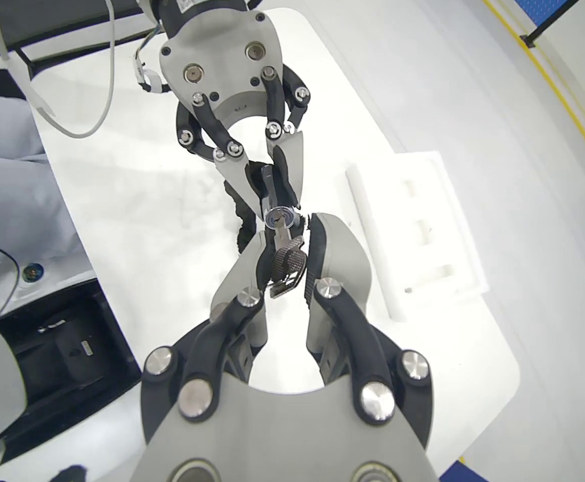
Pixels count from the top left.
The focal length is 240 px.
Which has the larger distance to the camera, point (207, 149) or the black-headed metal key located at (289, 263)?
Given point (207, 149) and the black-headed metal key located at (289, 263), the farther one from the lens is point (207, 149).
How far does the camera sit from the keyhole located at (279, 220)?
The camera is separated from the keyhole located at (279, 220) by 14.1 cm.
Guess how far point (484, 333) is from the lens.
In this image, the depth of point (484, 333) is roughly 48.1 cm.
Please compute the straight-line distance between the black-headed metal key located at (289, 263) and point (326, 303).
The black-headed metal key located at (289, 263) and point (326, 303) sit about 4.7 cm from each other.
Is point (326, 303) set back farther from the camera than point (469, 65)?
no
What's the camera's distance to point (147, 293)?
The z-distance from the camera to point (147, 293) is 37.0 cm.
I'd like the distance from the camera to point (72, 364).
The z-distance from the camera to point (72, 364) is 59.1 cm.
